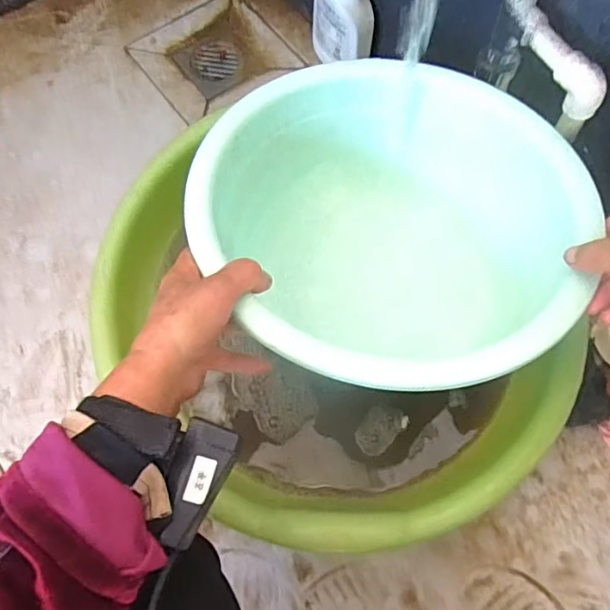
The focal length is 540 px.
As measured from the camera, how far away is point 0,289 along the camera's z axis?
2.212 ft

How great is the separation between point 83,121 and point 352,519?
0.652 metres

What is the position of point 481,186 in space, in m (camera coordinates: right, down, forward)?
(0.162, -0.109, 0.499)

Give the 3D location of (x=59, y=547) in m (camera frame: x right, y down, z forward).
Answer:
(-0.112, 0.110, 0.247)

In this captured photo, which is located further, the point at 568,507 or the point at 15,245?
the point at 15,245

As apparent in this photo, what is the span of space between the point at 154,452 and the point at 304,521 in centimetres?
19.6

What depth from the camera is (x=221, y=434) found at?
0.307m

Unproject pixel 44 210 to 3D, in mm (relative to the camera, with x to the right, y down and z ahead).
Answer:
(-345, -125, 712)

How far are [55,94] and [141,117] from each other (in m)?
0.135

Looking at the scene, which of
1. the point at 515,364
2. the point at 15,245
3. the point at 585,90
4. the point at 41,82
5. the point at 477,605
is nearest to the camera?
the point at 515,364

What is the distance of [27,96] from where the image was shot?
30.64 inches

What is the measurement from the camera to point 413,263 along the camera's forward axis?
524mm

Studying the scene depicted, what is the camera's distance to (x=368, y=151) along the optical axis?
535 millimetres

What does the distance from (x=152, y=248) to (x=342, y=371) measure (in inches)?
10.15

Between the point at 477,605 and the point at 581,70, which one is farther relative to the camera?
the point at 477,605

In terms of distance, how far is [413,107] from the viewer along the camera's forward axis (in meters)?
0.503

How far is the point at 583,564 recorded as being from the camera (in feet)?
1.869

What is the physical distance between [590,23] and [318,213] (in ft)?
0.973

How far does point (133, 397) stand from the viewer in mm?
292

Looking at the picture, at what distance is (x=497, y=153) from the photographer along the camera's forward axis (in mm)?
481

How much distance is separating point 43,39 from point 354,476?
780mm

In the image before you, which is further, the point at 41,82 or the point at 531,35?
the point at 41,82

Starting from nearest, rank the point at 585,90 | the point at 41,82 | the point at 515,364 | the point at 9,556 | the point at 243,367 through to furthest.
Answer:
1. the point at 9,556
2. the point at 515,364
3. the point at 243,367
4. the point at 585,90
5. the point at 41,82
